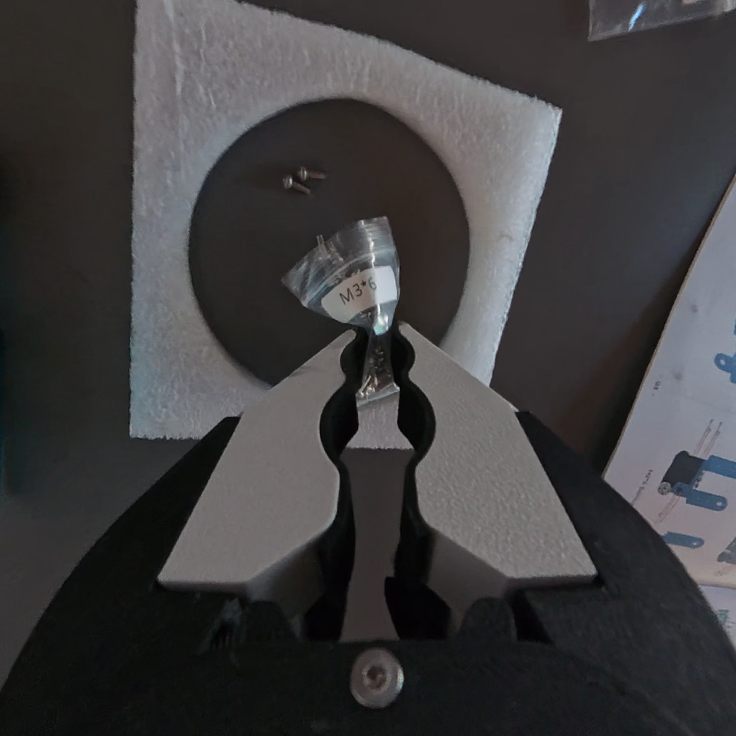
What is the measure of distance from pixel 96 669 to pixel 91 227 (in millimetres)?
113

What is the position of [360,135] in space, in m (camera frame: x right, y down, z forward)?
(-0.002, -0.070, 0.133)

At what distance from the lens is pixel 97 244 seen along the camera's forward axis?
12.8 cm

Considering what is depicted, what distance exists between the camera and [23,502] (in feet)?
0.48

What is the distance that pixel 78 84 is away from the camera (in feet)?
0.38

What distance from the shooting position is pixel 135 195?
11.5 centimetres

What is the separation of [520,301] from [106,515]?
0.17m

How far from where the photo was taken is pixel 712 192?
0.550ft

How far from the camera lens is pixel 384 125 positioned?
13.4 cm

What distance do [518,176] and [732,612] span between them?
1.008 ft

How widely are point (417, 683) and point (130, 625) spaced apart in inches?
1.52

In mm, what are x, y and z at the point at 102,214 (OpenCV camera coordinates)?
(-73, -43, 126)

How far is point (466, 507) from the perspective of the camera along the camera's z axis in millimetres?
75

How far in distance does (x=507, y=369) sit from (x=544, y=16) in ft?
0.38

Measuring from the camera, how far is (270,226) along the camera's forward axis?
0.14m

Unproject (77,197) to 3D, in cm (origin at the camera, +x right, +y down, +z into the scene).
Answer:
(-7.8, -4.6, 12.3)

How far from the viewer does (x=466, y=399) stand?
0.328 ft
